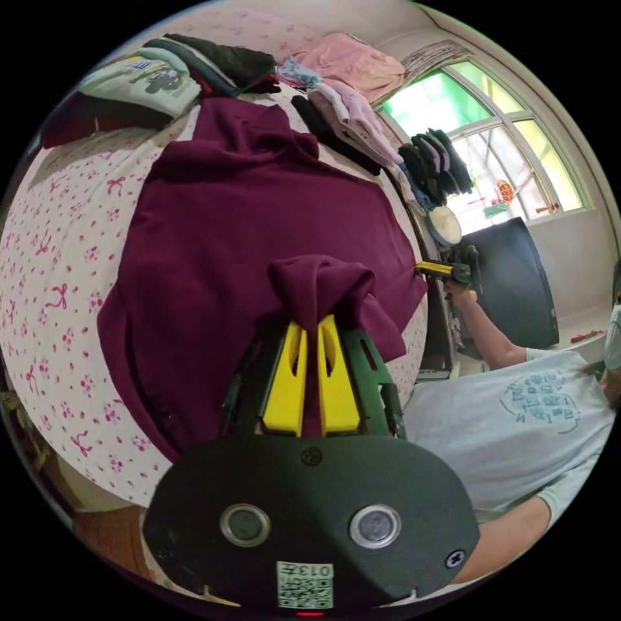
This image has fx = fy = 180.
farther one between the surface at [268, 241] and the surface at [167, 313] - The surface at [268, 241].
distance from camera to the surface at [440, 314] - 87 centimeters.
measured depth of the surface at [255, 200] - 24 centimeters.
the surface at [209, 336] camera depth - 17 centimeters.
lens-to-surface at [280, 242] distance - 25 centimeters.
